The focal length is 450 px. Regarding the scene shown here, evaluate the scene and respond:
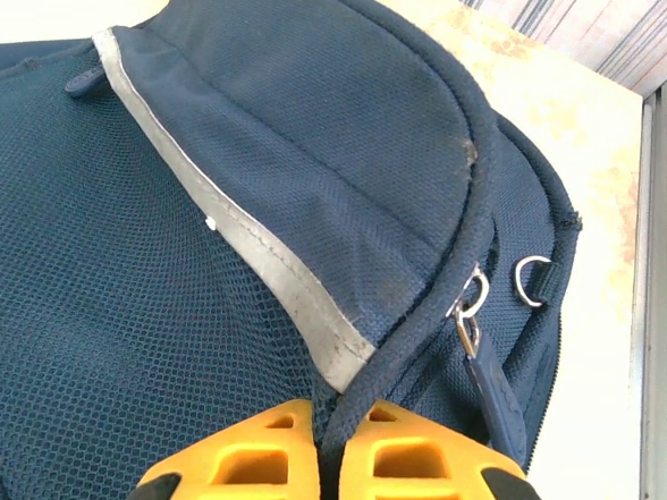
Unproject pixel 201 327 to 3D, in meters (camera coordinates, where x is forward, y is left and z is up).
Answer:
(0.146, 0.044, -0.026)

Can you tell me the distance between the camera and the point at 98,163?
0.18 metres

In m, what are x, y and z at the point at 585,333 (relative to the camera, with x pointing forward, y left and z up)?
(0.294, -0.167, -0.055)

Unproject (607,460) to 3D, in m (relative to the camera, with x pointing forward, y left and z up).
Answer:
(0.251, -0.155, -0.119)

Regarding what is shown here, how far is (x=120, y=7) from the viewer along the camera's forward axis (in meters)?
0.35

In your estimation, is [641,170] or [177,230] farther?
[641,170]

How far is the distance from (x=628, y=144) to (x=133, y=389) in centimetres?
48.1

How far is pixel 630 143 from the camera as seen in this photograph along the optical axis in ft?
1.43

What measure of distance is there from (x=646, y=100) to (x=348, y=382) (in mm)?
611

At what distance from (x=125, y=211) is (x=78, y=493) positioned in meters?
0.10

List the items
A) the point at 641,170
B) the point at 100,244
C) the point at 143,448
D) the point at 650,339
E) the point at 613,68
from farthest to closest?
the point at 613,68, the point at 641,170, the point at 650,339, the point at 100,244, the point at 143,448

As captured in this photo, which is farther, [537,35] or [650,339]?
[537,35]

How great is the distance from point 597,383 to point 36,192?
317mm

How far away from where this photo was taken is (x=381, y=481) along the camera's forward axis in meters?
0.06

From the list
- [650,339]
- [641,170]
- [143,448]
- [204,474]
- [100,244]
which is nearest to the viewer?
[204,474]

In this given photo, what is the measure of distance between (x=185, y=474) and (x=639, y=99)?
0.59m

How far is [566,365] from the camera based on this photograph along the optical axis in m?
0.28

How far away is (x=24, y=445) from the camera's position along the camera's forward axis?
4.80 inches

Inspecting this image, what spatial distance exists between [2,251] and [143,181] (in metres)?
0.06

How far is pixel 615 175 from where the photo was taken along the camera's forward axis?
1.315 feet

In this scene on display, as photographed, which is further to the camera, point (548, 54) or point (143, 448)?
point (548, 54)

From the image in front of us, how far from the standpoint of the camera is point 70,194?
0.570ft

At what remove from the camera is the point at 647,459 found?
258 mm
